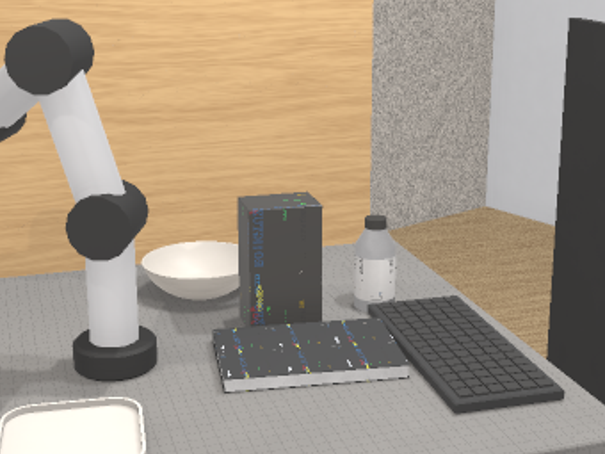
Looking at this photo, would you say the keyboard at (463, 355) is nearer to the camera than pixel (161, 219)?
yes
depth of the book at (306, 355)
121.8 centimeters
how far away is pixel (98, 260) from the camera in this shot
116.7 centimeters
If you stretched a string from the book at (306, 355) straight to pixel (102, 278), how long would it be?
25.3 centimeters
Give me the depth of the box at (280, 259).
129.9 centimeters
